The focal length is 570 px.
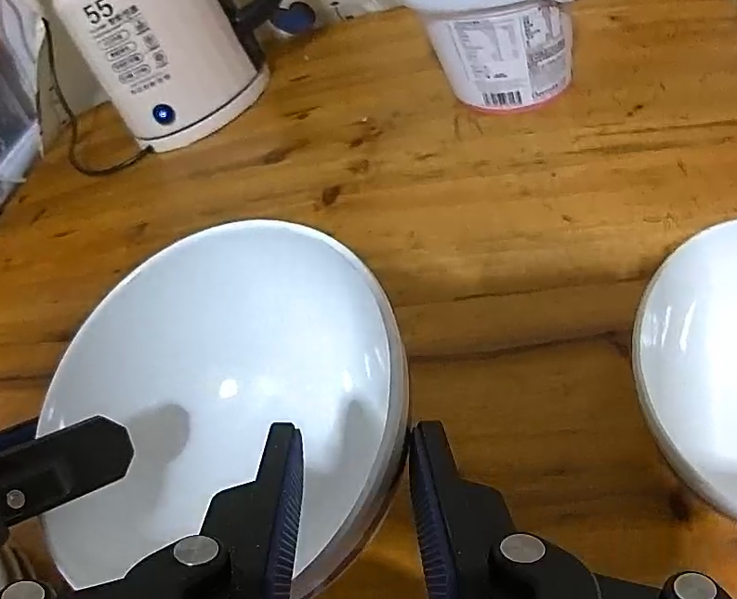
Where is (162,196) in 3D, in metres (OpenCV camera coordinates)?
(-0.165, -0.082, 0.431)

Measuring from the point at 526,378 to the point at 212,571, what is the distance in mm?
185

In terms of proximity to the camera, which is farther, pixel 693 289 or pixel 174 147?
pixel 174 147

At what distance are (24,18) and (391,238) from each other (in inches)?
26.94

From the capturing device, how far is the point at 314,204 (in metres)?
0.356

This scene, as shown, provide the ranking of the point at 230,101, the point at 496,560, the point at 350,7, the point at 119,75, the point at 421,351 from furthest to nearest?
1. the point at 350,7
2. the point at 230,101
3. the point at 119,75
4. the point at 421,351
5. the point at 496,560

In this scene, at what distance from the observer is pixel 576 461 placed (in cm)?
20.5

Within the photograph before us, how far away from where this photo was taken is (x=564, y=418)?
0.218 metres

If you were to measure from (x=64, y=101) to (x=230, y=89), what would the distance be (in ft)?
0.797

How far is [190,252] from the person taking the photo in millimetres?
167

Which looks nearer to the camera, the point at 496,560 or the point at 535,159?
the point at 496,560

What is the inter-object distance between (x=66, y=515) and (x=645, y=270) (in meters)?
0.255

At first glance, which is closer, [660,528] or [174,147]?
[660,528]

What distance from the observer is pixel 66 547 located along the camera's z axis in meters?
0.131

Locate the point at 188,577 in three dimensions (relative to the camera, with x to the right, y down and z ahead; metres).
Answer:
(-0.025, 0.040, 0.072)

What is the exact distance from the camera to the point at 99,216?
0.449 metres

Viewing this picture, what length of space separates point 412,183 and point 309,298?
0.198 meters

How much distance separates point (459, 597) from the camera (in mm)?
73

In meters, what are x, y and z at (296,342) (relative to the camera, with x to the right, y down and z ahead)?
(-0.021, 0.013, 0.164)

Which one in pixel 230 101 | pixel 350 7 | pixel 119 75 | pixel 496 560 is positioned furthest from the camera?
pixel 350 7

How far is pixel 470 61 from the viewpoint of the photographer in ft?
1.080

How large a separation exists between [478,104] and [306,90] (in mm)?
172

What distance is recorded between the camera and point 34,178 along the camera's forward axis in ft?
1.885
